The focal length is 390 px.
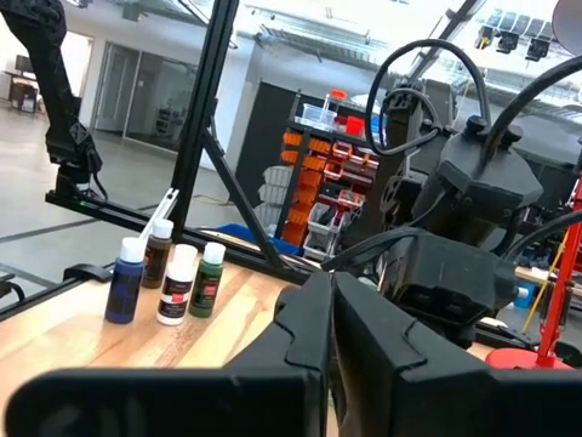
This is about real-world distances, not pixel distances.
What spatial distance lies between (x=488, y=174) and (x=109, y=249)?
2968 millimetres

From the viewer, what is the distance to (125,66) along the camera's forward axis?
471.9cm

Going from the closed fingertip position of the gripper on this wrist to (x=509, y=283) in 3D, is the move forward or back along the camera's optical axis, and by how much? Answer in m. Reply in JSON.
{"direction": "forward", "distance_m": 0.109}

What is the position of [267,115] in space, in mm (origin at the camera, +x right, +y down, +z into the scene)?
(-217, -934, 3609)

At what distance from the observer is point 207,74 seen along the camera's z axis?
2.327ft

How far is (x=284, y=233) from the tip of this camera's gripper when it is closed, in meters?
2.75

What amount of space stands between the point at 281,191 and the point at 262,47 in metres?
2.56

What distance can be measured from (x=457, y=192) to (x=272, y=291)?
47.7 cm

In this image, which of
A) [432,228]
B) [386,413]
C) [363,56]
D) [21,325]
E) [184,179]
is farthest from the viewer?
[363,56]

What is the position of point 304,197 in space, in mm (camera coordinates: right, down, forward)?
(96, -146, 2740)

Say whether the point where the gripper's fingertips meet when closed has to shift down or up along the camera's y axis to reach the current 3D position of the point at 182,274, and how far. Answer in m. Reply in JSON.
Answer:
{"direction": "down", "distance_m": 0.049}

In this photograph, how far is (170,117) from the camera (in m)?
4.84

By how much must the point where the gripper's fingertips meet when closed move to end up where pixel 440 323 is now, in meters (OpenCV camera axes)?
(0.084, 0.047, 0.139)

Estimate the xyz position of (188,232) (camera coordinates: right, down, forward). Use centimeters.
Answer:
(-20.9, 2.9, 80.4)

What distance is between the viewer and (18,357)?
36.4cm

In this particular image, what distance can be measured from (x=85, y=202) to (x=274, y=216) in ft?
6.88

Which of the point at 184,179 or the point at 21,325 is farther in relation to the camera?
the point at 184,179

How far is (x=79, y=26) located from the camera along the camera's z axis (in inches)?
179.35

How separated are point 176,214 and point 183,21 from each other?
4.59 meters

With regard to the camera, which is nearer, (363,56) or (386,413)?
(386,413)

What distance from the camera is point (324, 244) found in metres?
2.42

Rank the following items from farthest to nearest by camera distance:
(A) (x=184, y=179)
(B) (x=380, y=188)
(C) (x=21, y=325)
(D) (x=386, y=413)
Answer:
(A) (x=184, y=179), (B) (x=380, y=188), (C) (x=21, y=325), (D) (x=386, y=413)

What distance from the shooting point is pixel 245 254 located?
777 mm

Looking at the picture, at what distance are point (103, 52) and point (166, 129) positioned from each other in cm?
110.1

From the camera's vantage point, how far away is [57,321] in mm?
433

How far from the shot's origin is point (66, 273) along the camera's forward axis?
0.54 meters
